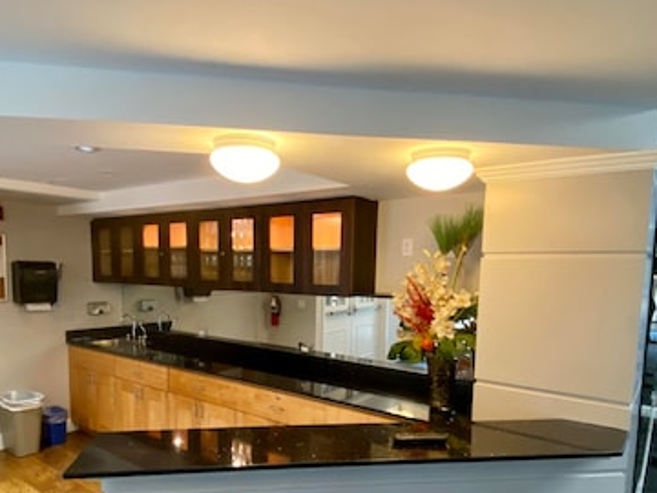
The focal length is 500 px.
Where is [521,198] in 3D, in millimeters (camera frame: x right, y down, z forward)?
(797, -184, 2132)

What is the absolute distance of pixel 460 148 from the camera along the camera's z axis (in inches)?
73.7

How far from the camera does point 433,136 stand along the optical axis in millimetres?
1756

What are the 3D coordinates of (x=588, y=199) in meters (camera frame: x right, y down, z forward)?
(1.00, -0.16, 1.99)

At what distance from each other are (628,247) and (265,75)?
4.74ft

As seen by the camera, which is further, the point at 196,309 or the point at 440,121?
the point at 196,309

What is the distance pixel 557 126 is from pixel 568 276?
22.8 inches

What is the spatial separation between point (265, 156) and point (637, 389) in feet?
5.73

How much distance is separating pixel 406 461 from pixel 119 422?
357 centimetres

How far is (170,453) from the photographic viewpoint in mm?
1623

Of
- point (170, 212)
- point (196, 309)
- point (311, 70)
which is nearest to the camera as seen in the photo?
point (311, 70)

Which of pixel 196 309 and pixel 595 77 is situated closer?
pixel 595 77

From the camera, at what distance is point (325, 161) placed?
2138 millimetres

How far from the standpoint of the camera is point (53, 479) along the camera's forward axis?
3555mm

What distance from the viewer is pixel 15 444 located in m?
3.98

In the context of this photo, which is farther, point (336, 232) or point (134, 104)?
point (336, 232)

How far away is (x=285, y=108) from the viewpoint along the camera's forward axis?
1.68 metres

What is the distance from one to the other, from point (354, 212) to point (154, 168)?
1.31 m

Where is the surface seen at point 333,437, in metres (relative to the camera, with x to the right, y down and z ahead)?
(0.02, 0.75, 1.84)

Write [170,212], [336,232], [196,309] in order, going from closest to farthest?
1. [336,232]
2. [170,212]
3. [196,309]

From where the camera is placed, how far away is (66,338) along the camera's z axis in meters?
4.70

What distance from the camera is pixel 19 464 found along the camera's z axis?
3.83 metres

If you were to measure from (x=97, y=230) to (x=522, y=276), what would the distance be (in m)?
4.14
